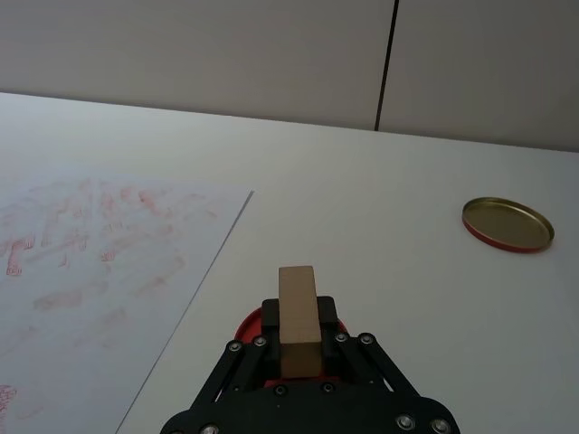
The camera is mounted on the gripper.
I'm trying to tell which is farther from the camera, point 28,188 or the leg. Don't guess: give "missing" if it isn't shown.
missing
What distance separates point 213,70 from the camera? In centimetres, please.
It's 42.5 cm away.
How far is the stamp from where the picture was taken? In centimetres, please. Don't guess: give "missing" if it isn't shown.
The stamp sits about 15.5 cm away.
